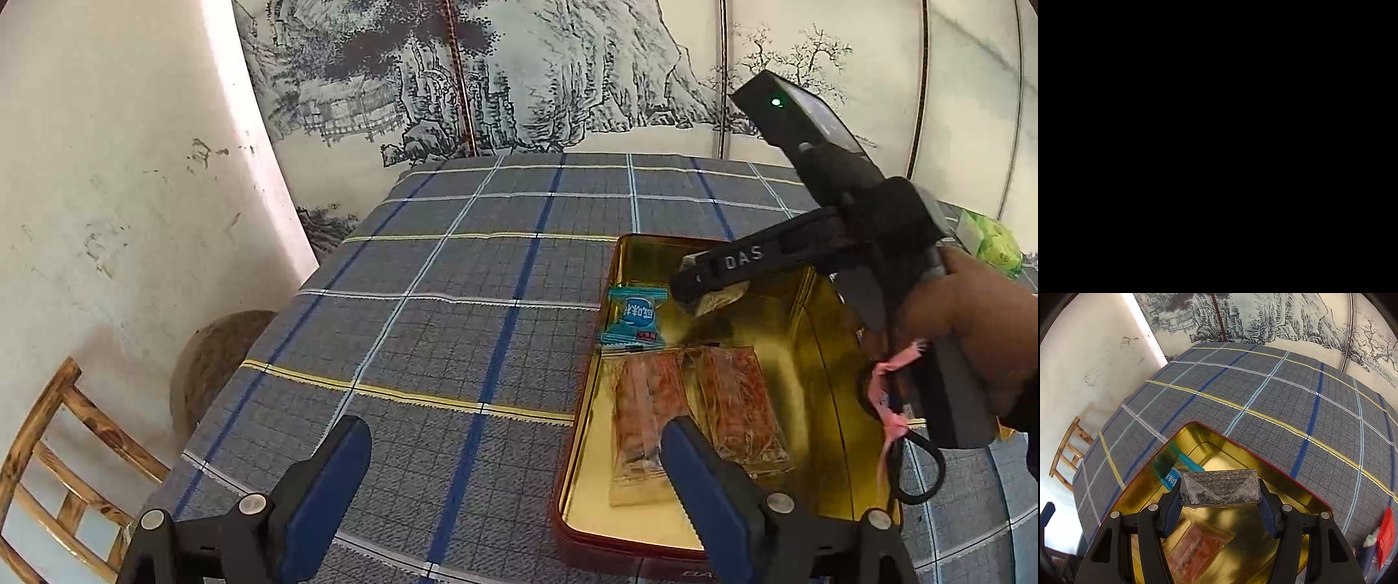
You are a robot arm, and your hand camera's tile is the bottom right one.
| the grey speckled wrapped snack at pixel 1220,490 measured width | 0.028 m. |
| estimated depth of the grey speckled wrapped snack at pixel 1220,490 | 0.097 m. |
